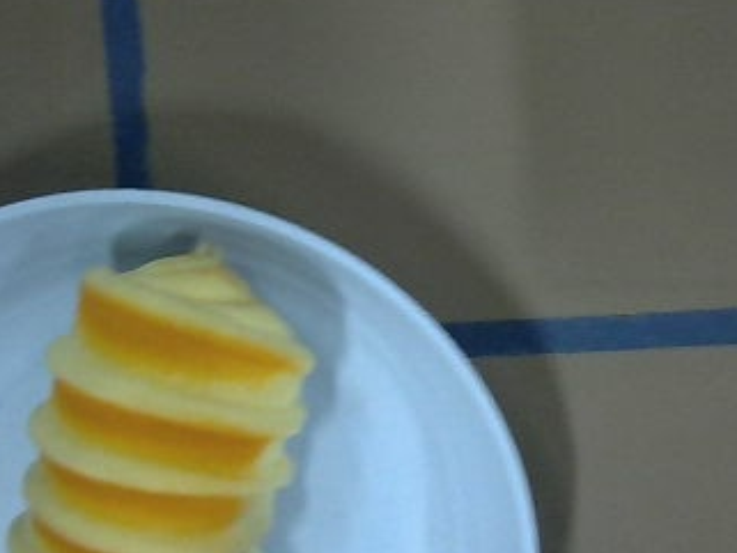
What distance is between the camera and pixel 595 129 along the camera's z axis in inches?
10.50

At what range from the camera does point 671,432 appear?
0.937 ft

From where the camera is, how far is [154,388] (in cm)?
25.2

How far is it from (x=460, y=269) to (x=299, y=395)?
0.055 m

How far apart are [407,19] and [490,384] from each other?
0.099m

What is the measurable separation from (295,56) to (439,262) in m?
0.065

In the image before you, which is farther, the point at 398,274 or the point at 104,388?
the point at 398,274

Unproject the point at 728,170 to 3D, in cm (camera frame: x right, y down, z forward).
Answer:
(9.1, -2.7, 26.7)

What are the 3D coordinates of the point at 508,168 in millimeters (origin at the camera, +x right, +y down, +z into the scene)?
(36, -28, 271)

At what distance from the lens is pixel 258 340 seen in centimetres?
25.6

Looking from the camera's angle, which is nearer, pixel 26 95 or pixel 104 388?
pixel 104 388

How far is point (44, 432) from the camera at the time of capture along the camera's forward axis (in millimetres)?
259

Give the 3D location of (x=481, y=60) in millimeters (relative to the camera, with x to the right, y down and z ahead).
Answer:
(28, -54, 264)

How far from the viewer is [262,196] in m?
0.279

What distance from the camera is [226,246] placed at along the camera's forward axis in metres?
0.267

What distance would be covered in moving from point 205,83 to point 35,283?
0.068 meters

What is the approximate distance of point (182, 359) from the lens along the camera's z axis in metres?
0.252

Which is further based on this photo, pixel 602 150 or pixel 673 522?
pixel 673 522

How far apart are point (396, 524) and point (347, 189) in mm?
94

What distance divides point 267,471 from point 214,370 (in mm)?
30

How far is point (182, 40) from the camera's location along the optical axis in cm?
26.9
